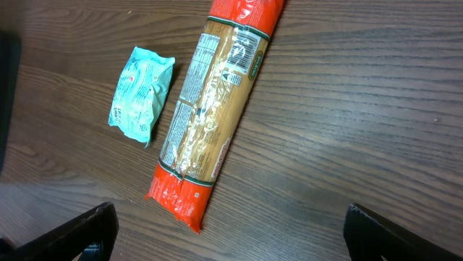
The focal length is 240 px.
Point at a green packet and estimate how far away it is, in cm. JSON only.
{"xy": [143, 83], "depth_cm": 31.8}
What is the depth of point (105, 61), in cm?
39.5
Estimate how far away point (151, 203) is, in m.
0.337
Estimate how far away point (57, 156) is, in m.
0.436
